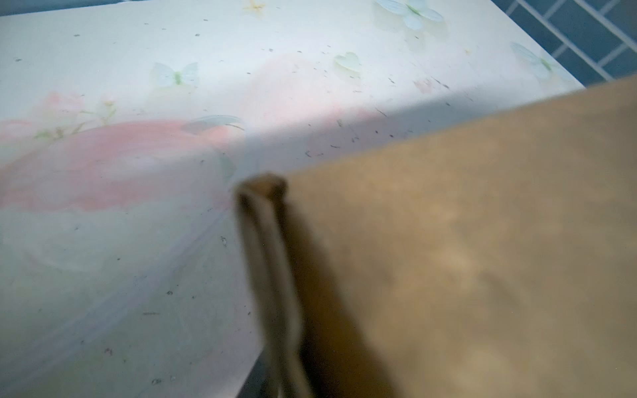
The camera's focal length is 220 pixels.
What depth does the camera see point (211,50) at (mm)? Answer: 246 mm
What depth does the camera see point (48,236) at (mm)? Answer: 154 mm
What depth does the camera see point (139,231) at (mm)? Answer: 166 mm
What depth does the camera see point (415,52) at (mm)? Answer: 318 mm
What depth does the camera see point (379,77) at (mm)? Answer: 283 mm
